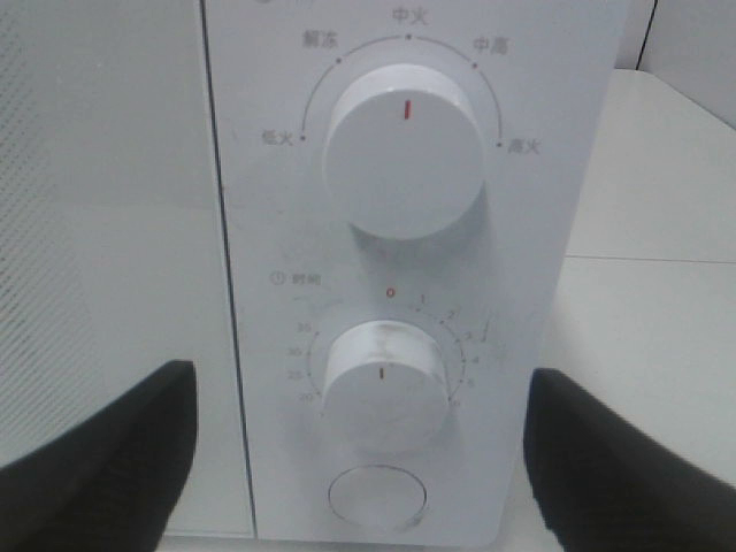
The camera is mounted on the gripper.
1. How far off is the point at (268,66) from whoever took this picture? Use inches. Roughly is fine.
5 inches
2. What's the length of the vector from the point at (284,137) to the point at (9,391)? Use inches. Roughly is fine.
5 inches
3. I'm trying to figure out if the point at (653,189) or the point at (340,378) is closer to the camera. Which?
the point at (340,378)
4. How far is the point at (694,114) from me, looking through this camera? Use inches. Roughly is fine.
30 inches
